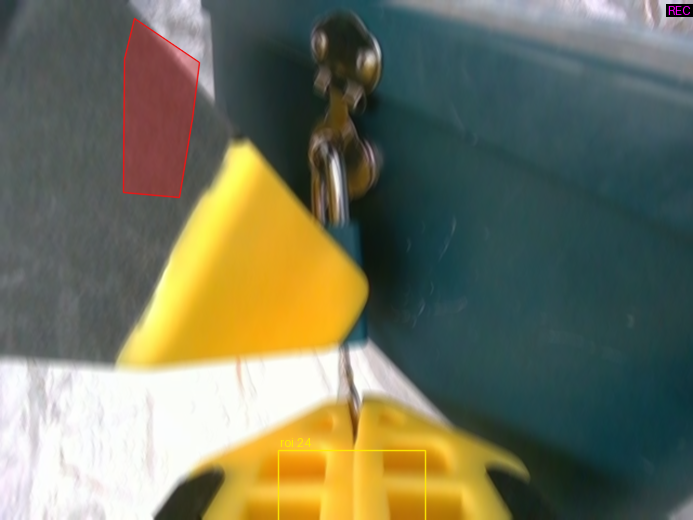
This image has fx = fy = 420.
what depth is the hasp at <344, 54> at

roughly 80 mm

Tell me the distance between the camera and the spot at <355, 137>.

roughly 88 mm

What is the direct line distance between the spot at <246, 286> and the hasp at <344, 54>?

roughly 49 mm

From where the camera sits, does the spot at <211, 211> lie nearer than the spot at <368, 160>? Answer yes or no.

yes

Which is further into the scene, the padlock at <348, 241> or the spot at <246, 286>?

the padlock at <348, 241>

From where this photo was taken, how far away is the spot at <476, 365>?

roughly 87 mm

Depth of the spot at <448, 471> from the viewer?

roughly 66 mm

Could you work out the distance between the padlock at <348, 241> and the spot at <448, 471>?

roughly 45 mm

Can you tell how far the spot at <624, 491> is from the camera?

roughly 71 mm

